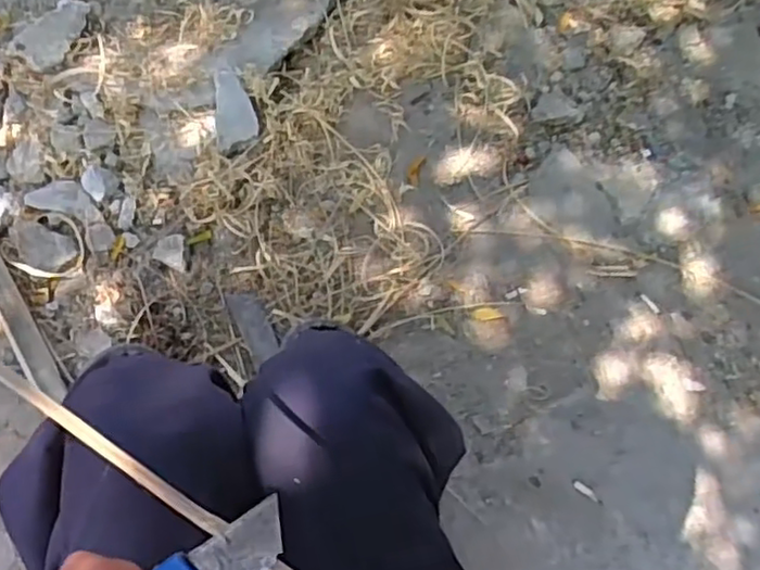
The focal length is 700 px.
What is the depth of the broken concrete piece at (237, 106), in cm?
109.8
